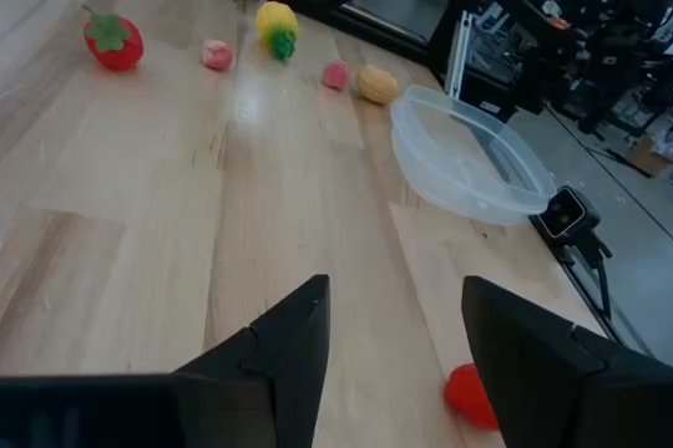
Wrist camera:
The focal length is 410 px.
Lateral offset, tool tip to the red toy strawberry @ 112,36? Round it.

Left: 8 in

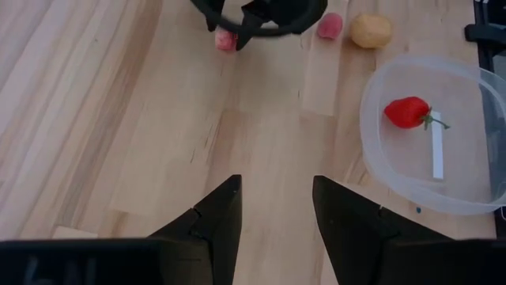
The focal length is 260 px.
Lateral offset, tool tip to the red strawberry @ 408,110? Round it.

Right: 6 in

